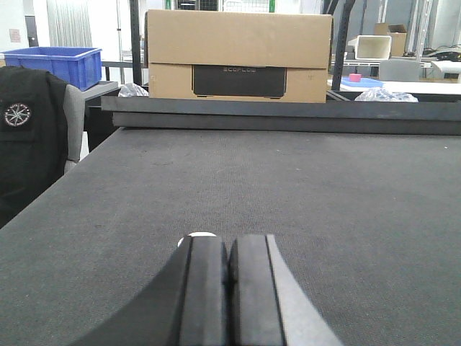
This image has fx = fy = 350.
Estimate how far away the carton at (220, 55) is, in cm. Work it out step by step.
Physical size ~ 46.0 cm
Opposite edges: (146, 53), (328, 59)
Size in the image = sqrt((328 - 146)**2 + (59 - 53)**2) = 182 px
Depth = focal length * physical size / size in the image = 350 * 46.0 / 182 = 88.5 cm
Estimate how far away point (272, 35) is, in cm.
88.8
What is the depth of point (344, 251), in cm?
41.3
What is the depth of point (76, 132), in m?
1.07
